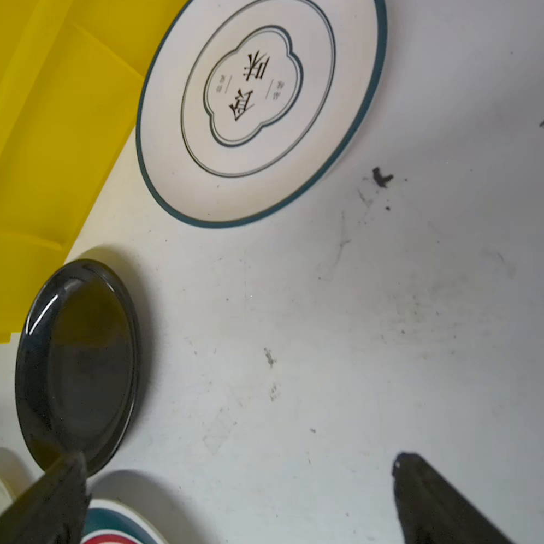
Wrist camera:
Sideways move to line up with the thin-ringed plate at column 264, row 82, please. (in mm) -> 22 mm to the right.
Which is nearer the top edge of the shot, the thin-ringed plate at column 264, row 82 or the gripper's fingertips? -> The thin-ringed plate at column 264, row 82.
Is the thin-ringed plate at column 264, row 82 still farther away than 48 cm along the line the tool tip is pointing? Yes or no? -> No.
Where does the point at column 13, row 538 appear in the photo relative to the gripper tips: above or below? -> Below.
